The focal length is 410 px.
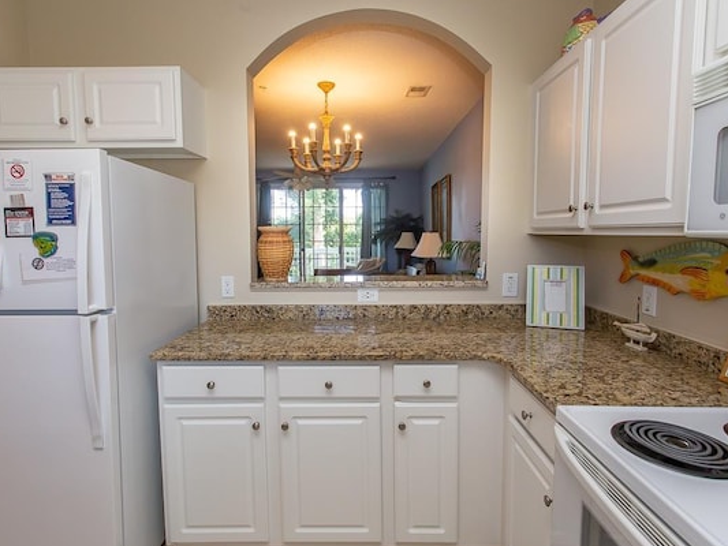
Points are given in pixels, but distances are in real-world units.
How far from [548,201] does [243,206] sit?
1.46 metres

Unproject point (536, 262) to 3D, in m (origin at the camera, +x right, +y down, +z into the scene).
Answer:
(0.88, -0.05, 2.14)

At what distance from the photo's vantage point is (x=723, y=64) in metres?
0.89

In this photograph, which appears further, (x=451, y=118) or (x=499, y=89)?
(x=451, y=118)

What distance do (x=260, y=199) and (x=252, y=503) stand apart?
7354 mm

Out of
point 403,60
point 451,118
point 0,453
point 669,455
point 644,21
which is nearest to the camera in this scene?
point 669,455

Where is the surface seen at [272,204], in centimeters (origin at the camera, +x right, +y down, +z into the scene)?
(-189, -143, 853)

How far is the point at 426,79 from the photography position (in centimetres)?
356

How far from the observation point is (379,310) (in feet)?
7.06

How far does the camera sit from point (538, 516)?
52.3 inches

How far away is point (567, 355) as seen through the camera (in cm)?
156

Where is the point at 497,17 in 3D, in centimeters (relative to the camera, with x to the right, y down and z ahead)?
(66, -127, 205)

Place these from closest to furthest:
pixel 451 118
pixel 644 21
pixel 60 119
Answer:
pixel 644 21 → pixel 60 119 → pixel 451 118

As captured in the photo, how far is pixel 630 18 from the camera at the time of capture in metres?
1.27

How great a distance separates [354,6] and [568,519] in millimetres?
2233

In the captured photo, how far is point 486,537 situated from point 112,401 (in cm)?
152

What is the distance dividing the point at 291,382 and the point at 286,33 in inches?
66.5

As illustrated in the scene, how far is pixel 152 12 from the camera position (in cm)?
204

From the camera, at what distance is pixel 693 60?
1.04 meters

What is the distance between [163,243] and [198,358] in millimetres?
544

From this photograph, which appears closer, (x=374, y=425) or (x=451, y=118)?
(x=374, y=425)

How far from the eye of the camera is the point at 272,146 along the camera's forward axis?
6165 millimetres
